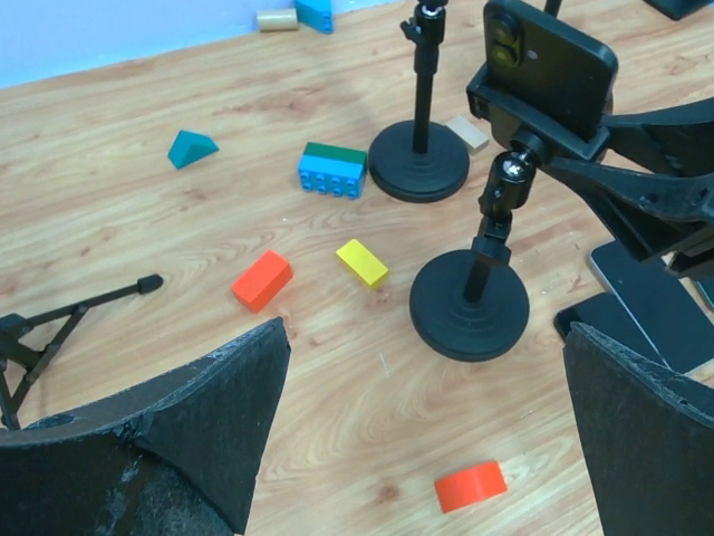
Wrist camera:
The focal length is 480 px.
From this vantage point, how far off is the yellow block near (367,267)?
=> 45.6 centimeters.
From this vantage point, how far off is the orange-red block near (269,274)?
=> 43.2 centimeters.
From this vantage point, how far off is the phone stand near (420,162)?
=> 52.0 centimeters.
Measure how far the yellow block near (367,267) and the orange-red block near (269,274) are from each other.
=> 8.9 centimeters.
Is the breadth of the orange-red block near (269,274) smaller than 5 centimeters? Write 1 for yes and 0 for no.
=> 1
